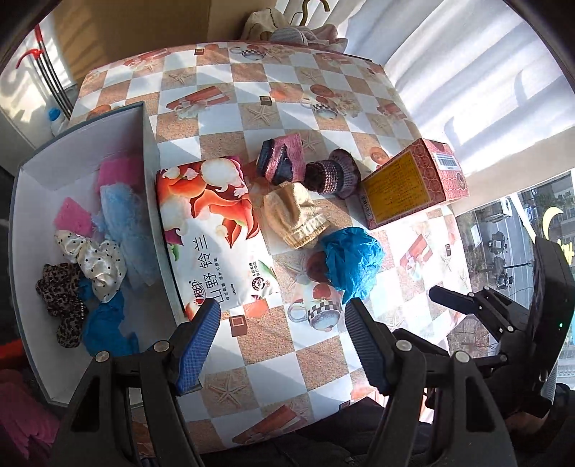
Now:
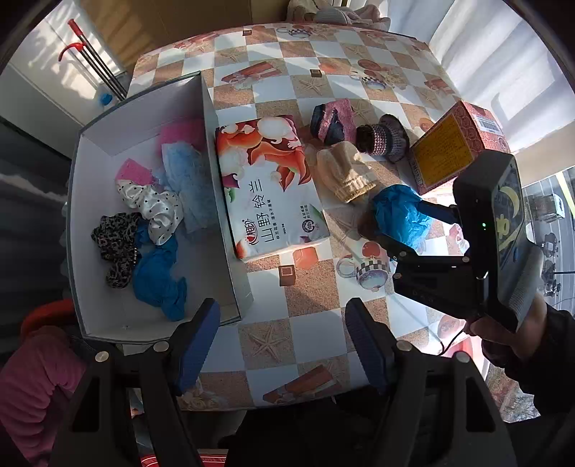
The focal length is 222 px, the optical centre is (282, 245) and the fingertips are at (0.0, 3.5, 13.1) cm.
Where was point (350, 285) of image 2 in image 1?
[303, 329]
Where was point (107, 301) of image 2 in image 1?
[61, 361]
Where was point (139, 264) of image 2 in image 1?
[87, 321]
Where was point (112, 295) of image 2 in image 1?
[65, 354]
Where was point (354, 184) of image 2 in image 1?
[303, 230]
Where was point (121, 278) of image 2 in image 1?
[72, 337]
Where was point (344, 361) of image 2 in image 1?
[306, 399]
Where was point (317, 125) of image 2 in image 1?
[265, 164]
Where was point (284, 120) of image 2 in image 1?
[230, 163]
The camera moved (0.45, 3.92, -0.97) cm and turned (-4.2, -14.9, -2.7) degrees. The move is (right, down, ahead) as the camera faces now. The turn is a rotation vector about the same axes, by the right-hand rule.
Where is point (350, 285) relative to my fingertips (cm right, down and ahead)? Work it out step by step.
In image 1: (303, 329)
Lens distortion: too large to triangulate
Estimated depth ≈ 27.0 cm
Right of the camera ≈ 8.7 cm
Down from the camera ≈ 5.2 cm
Offset = (right, down, depth) - fingertips = (8.7, 5.2, 27.0) - (0.0, 3.5, 13.1) = (8.7, 1.7, 13.9) cm
Between the fingers? no
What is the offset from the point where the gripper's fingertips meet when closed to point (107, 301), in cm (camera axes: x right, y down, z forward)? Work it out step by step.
In image 1: (61, 361)
Lens distortion: too large to triangulate
Estimated depth ≈ 22.3 cm
Right of the camera ≈ -23.7 cm
Down from the camera ≈ 7.6 cm
Offset = (right, down, depth) - fingertips = (-23.7, 7.6, 22.3) - (0.0, 3.5, 13.1) = (-23.7, 4.1, 9.2) cm
Between the fingers? no
